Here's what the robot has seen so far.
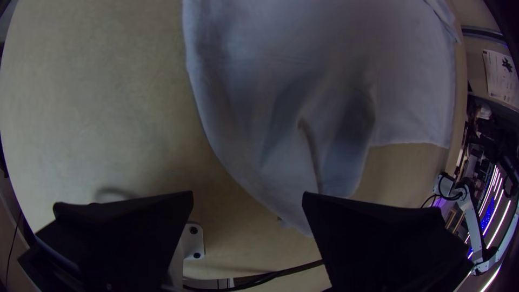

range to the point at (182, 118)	13 cm
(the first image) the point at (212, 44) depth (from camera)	12 cm
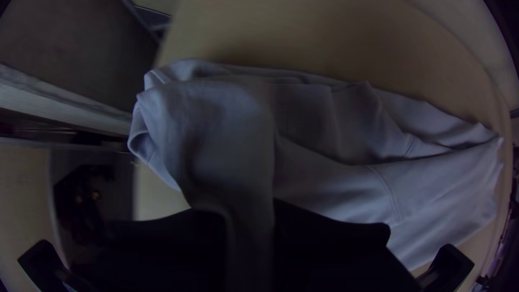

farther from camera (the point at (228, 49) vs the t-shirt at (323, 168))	The point at (228, 49)
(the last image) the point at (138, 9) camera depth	25 cm
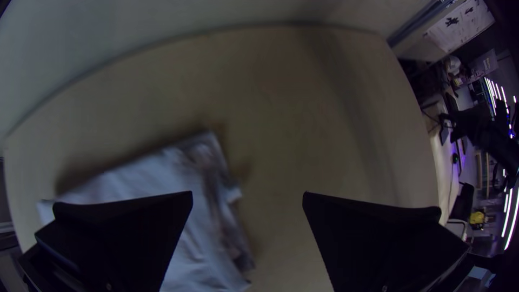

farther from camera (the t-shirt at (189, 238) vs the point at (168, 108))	The point at (168, 108)
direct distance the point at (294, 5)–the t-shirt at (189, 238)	44 cm
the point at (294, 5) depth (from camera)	29 cm
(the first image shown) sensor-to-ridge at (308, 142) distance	16 cm
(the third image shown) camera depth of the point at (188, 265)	20 cm
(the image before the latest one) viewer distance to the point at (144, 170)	16 cm
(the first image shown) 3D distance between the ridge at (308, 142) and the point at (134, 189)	16 cm
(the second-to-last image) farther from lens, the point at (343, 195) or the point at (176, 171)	The point at (343, 195)
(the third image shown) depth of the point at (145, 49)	26 cm
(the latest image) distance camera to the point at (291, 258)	25 cm
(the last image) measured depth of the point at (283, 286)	24 cm
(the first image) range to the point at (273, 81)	13 cm
